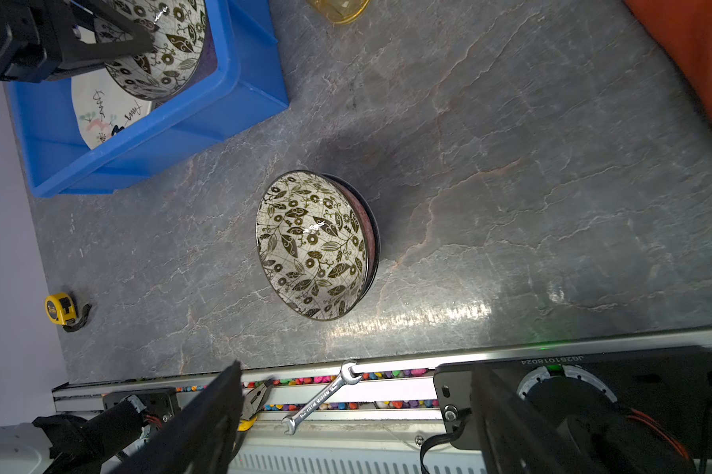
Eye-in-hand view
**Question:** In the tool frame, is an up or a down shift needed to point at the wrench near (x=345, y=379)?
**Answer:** Move down.

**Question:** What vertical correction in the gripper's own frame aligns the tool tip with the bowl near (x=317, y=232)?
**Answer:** It's 3.7 cm down in the gripper's frame.

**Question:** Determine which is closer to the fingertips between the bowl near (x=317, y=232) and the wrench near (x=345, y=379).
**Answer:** The answer is the bowl.

